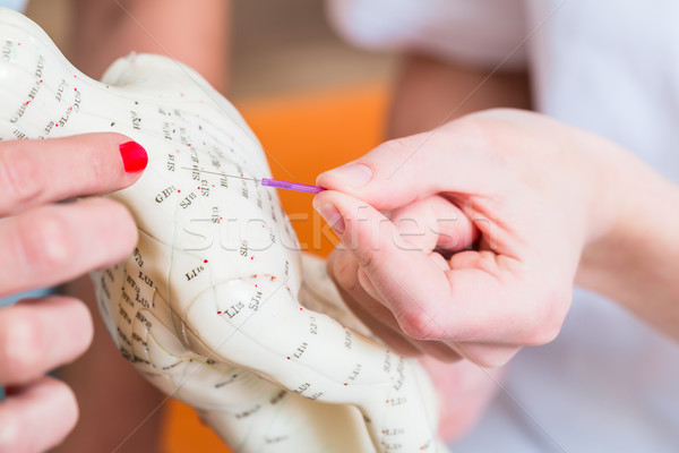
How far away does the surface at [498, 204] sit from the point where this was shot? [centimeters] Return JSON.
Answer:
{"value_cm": 32.2}
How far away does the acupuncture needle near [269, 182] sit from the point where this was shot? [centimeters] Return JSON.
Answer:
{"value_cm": 31.1}
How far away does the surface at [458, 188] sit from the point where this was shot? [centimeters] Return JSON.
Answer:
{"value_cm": 31.9}
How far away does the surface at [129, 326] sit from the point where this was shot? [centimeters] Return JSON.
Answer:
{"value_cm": 30.6}
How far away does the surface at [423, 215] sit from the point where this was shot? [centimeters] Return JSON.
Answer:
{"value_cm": 31.2}
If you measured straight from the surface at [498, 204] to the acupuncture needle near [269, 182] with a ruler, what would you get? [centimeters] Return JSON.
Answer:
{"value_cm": 7.0}
